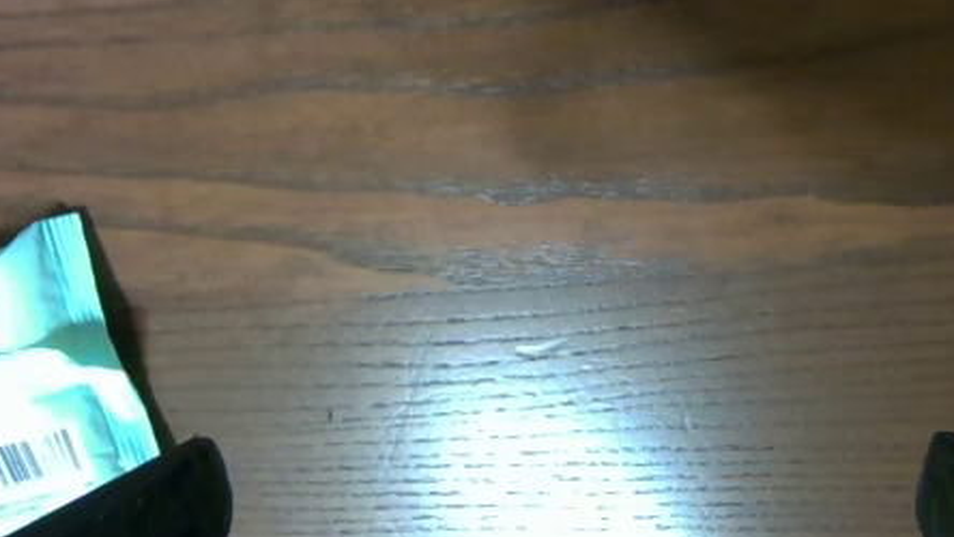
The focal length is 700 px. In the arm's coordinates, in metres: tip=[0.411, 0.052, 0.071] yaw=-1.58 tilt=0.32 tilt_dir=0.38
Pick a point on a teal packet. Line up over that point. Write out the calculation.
Teal packet: at (16, 422)
Where the gripper would land: (602, 342)
Error right in the image ~ -0.154 m
Error up in the image ~ -0.024 m
Image right, in the arm's axes = (cos(yaw), sin(yaw)) = (cos(-1.58), sin(-1.58)) = (-0.009, -1.000)
Image up, in the arm's axes = (-sin(yaw), cos(yaw)) = (1.000, -0.009)
Move = error right * image right + error up * image up = -0.154 * (-0.009, -1.000) + (-0.024) * (1.000, -0.009) = (-0.023, 0.154) m
New position = tip + move = (0.411, 0.052) + (-0.023, 0.154) = (0.388, 0.206) m
Distance to move = sqrt((-0.023)**2 + 0.154**2) = 0.156 m
Already lined up (within 0.02 m)? 0.156 >= 0.02, so no
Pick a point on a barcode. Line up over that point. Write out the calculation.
Barcode: at (31, 460)
Where the gripper would land: (602, 342)
Error right in the image ~ -0.152 m
Error up in the image ~ -0.035 m
Image right, in the arm's axes = (cos(yaw), sin(yaw)) = (cos(-1.58), sin(-1.58)) = (-0.009, -1.000)
Image up, in the arm's axes = (-sin(yaw), cos(yaw)) = (1.000, -0.009)
Move = error right * image right + error up * image up = -0.152 * (-0.009, -1.000) + (-0.035) * (1.000, -0.009) = (-0.034, 0.152) m
New position = tip + move = (0.411, 0.052) + (-0.034, 0.152) = (0.377, 0.204) m
Distance to move = sqrt((-0.034)**2 + 0.152**2) = 0.156 m
Already lined up (within 0.02 m)? 0.156 >= 0.02, so no
